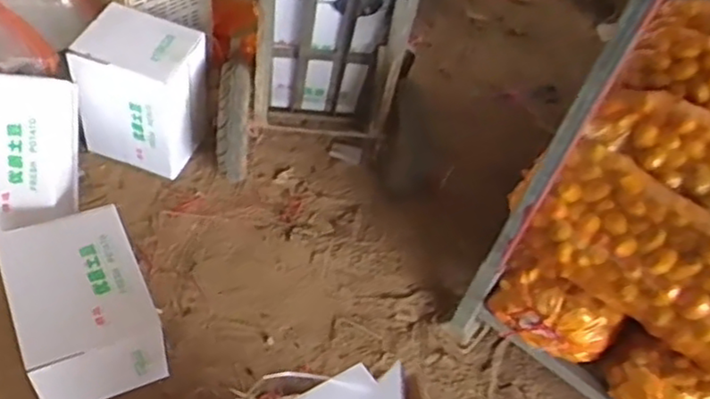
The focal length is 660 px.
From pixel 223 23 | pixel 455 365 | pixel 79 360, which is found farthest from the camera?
pixel 223 23

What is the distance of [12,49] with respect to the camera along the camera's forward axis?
1.67m

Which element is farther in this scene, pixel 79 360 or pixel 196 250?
pixel 196 250

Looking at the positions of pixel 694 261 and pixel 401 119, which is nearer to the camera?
pixel 694 261

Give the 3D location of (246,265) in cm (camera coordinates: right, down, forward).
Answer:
(-28.0, 17.1, 168.6)

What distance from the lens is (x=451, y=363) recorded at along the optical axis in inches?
61.42

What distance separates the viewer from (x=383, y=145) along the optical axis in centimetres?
184.8

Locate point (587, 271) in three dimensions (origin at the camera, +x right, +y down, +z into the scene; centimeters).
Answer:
(43.8, 14.0, 128.6)

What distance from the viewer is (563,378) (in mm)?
1489

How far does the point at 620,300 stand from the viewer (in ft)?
4.21

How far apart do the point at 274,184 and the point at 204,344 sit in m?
0.51

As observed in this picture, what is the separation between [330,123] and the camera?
1980 millimetres

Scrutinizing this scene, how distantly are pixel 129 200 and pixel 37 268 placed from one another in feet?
1.48

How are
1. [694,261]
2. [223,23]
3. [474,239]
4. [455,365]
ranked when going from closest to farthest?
[694,261], [455,365], [474,239], [223,23]

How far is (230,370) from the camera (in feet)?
4.97

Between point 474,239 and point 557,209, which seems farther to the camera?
point 474,239

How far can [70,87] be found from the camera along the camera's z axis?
1.59m

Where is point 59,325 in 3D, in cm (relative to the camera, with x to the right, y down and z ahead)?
(-60.5, 25.7, 129.8)

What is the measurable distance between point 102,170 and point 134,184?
96 millimetres

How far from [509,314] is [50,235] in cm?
101.4

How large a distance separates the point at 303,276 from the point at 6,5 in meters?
1.07

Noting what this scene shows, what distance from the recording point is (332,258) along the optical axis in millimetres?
1708

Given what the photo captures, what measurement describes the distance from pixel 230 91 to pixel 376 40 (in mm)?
413
